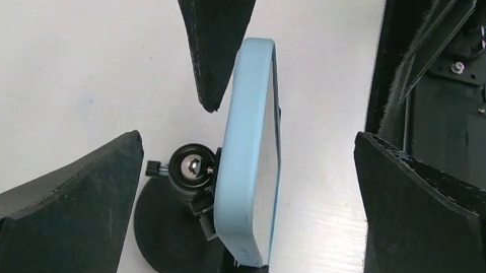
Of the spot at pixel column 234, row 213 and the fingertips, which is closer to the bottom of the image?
the spot at pixel column 234, row 213
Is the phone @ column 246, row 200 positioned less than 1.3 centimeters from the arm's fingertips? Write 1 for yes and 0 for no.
0
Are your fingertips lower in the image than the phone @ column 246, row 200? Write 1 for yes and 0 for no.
0
